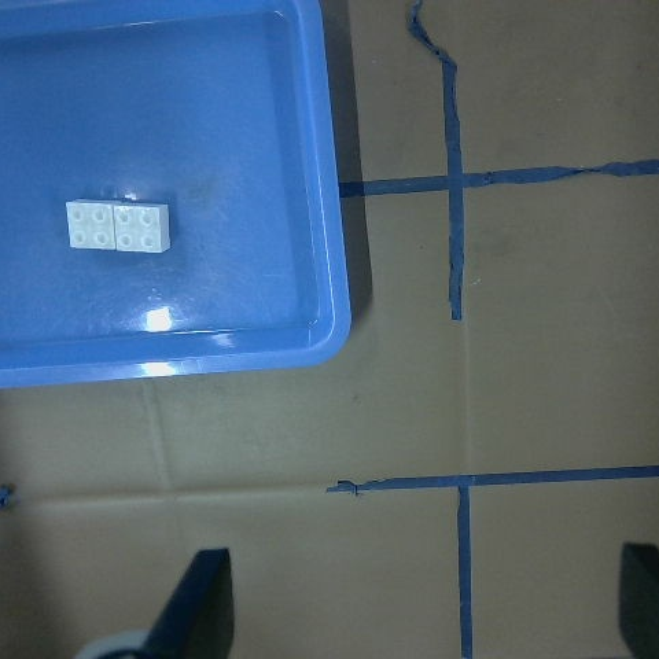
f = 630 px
**Question:** How much lateral travel brings the tool tip in line with the block at (x=142, y=223), in centimetres?
**Answer:** 18 cm to the left

**Question:** Measure the sideways offset of the blue tray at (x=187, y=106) from the jaws. [centimetres]
**Answer:** 14 cm to the left

**Question:** What's the remaining forward stroke to the blue tray, in centimetres?
**Answer:** around 30 cm

